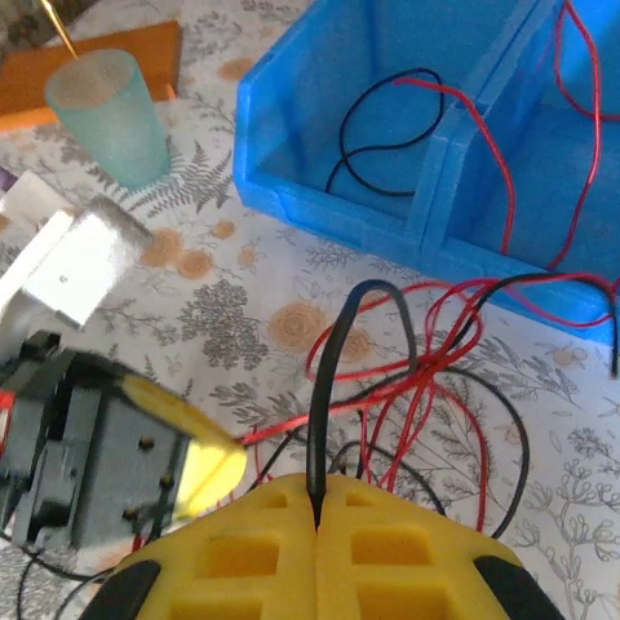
Would tapping the teal cup seen at (97, 96) from the left move it closer to the middle of the image? Answer: yes
In a horizontally flipped print of this photo, which half, right or left, should you tell a friend to check for the teal cup seen at (97, 96)? Answer: right
